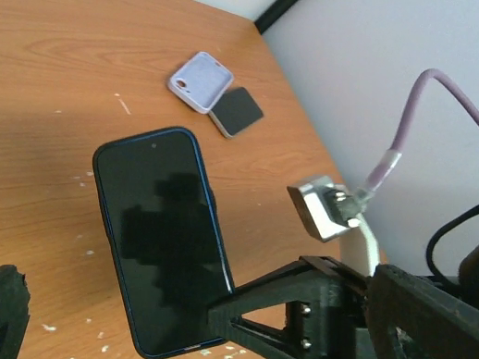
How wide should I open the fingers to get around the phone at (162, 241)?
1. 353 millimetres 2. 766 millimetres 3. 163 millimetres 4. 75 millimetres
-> 4. 75 millimetres
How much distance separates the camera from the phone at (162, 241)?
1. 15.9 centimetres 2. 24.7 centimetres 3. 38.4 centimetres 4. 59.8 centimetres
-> 2. 24.7 centimetres
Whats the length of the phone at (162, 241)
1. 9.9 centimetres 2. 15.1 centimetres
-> 2. 15.1 centimetres
